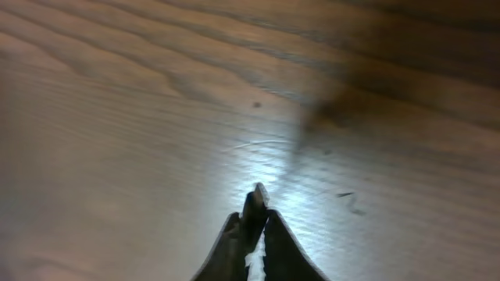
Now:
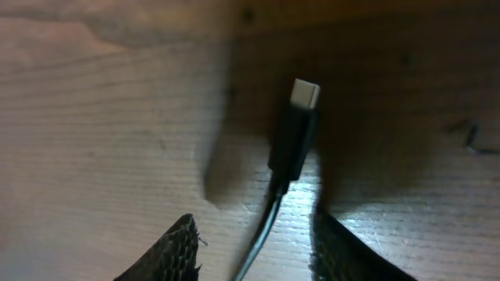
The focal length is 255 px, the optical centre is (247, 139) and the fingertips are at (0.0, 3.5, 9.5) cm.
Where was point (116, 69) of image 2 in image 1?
[172, 105]
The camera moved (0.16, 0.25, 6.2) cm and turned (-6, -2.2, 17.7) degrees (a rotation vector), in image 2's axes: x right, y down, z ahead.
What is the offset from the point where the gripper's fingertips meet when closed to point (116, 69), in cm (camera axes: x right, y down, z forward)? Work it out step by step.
Same point in image 1: (172, 105)
Lens distortion: small
With the camera's turn undone = (172, 105) rotated by (6, 2.2, -17.7) degrees = (170, 102)
Parallax in x = 170 - 116 = 54 px
Pixels from centre = 170 - 247 = -77 px
Depth = (focal length × move right - pixels from centre × move ahead) / parallax = (255 × 0.16 - (-77) × 6.2) / 54 = (40.8 - (-477.4)) / 54 = 518.2 / 54 = 9.6 cm
Right of the camera = (x - centre x) × depth / focal length = (116 - 247) × 9.6 / 255 = -4.9 cm
Down from the camera = (y - centre y) × depth / focal length = (69 - 139) × 9.6 / 255 = -2.6 cm
Offset = (right, down, depth) - fingertips = (-4.9, -2.6, 9.6) - (0.0, 3.5, 9.5) = (-4.9, -6.1, 0.1) cm
Between the fingers? no
